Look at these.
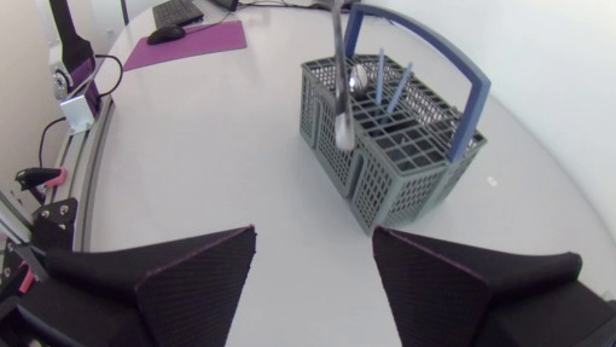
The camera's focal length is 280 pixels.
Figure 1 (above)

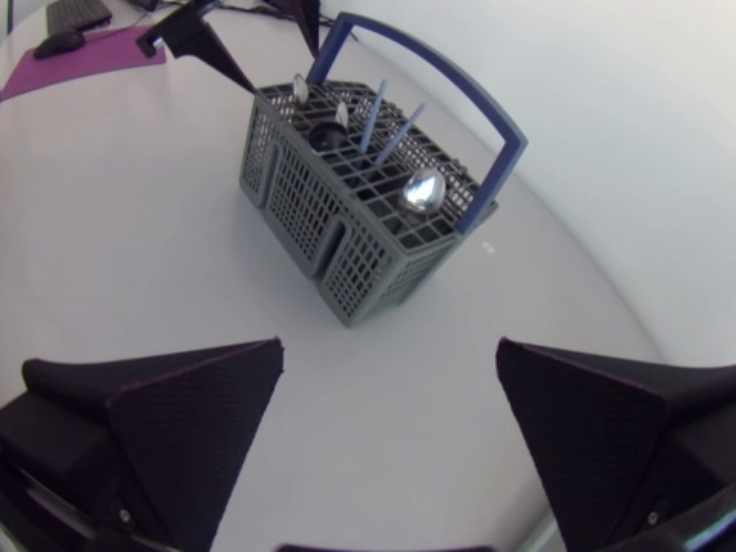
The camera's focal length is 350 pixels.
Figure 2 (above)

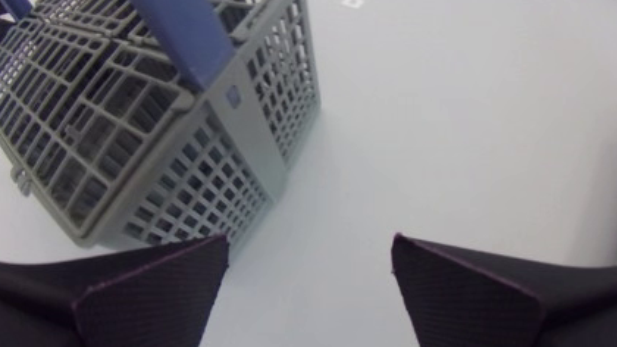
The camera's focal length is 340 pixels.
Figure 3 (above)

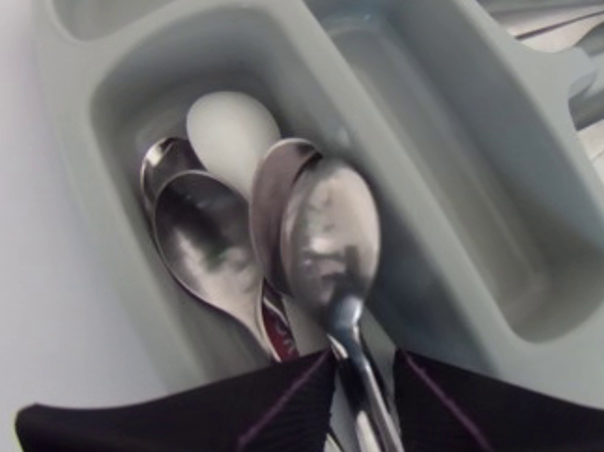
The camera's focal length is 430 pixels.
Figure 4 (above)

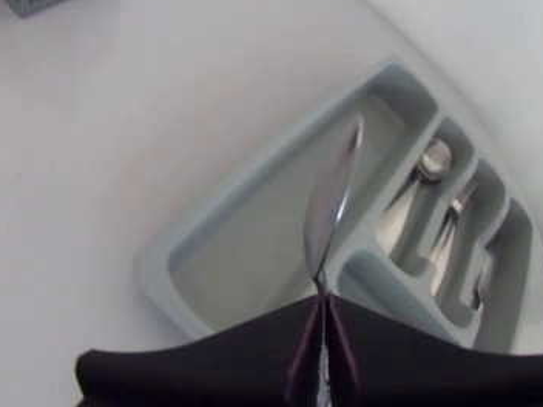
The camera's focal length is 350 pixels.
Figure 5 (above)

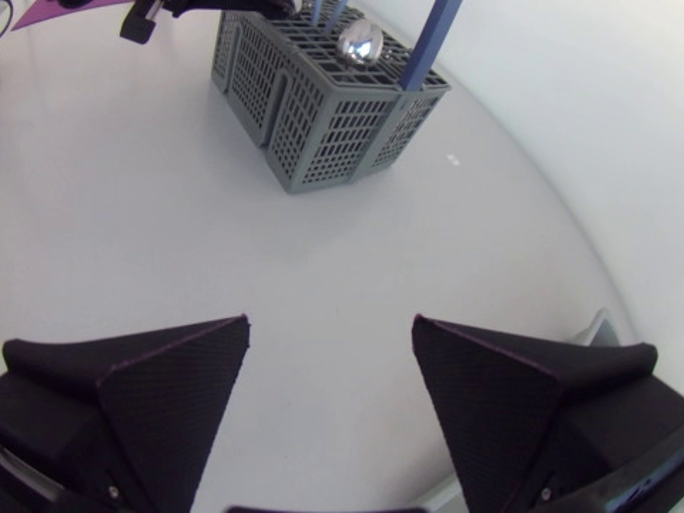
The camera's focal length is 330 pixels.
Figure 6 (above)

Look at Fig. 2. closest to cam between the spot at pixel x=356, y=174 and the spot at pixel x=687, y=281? spot at pixel x=356, y=174
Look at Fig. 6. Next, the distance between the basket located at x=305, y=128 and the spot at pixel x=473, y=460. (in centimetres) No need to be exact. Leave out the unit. 23
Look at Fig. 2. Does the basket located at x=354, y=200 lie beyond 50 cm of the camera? no
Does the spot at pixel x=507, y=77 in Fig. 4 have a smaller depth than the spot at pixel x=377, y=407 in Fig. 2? yes
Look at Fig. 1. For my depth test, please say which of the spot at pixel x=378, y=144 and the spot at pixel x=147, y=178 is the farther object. spot at pixel x=147, y=178
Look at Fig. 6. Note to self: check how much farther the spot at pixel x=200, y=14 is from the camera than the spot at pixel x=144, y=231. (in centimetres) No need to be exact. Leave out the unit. 19
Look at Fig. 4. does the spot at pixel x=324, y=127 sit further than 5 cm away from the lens yes
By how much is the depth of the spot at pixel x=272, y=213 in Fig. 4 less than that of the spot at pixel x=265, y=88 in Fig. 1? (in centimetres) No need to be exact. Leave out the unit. 42
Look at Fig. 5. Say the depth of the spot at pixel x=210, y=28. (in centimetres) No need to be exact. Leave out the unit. 33
